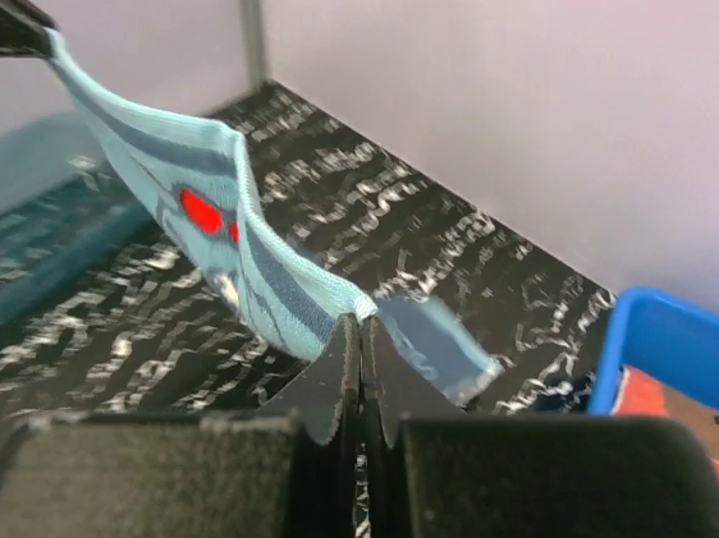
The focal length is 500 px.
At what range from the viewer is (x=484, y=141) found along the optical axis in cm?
72.4

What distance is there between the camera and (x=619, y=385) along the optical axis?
1.826 feet

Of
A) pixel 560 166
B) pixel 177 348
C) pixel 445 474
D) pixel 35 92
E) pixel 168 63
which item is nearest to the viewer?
pixel 445 474

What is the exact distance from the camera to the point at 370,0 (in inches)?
28.35

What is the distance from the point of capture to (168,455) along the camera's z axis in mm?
33

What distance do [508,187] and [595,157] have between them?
144 millimetres

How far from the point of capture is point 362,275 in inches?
27.85

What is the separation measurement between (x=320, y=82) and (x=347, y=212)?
0.932ft

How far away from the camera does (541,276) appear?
28.61 inches

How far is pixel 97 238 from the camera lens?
69.8cm

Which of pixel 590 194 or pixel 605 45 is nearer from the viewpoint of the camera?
pixel 605 45

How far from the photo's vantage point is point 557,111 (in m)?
0.620

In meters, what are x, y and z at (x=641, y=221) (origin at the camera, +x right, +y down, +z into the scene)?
(0.358, -0.060, 0.625)

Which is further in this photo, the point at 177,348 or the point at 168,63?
the point at 168,63

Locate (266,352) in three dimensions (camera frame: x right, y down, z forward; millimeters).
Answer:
(-115, 103, 624)

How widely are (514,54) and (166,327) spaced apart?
21.85 inches

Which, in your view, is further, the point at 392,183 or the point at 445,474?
the point at 392,183

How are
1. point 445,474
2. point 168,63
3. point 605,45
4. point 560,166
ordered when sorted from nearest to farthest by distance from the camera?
point 445,474
point 605,45
point 560,166
point 168,63

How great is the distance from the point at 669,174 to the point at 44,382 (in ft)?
2.501

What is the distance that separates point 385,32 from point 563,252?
0.420m

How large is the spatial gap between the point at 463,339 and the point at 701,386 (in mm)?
292

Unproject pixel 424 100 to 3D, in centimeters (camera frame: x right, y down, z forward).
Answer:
(9.9, -25.8, 75.9)

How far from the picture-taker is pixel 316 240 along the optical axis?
0.741m
